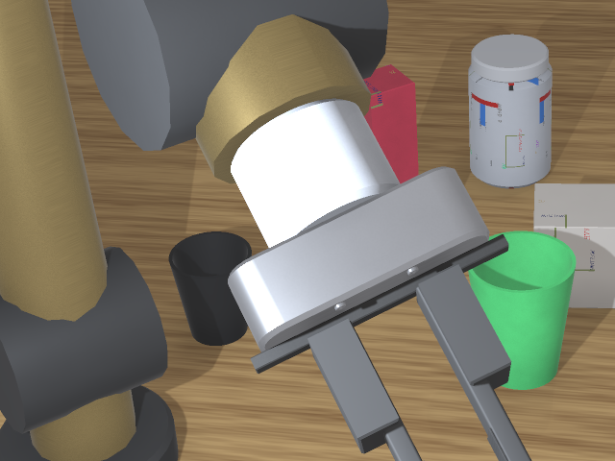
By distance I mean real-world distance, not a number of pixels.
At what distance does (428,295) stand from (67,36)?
4.083 ft

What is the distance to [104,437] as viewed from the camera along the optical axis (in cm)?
119.6

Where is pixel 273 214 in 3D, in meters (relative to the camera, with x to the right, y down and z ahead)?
(-0.015, -0.007, 0.704)

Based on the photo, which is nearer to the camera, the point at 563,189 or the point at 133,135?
the point at 133,135

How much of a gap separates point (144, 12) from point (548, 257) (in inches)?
26.00

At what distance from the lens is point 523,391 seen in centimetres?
129.2

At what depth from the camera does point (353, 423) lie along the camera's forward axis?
67.7cm

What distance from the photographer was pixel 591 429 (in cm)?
124.9

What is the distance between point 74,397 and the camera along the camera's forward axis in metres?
1.153

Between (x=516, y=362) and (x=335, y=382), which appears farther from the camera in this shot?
(x=516, y=362)

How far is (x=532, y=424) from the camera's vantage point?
1259 mm

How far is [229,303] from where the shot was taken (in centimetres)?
134.1

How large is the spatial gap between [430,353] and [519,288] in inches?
3.59

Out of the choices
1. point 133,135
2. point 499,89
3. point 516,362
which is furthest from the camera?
point 499,89

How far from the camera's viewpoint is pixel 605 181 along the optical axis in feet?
5.044

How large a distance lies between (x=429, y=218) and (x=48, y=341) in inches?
19.64

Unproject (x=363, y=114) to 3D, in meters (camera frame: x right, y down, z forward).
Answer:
(0.026, -0.053, 0.753)

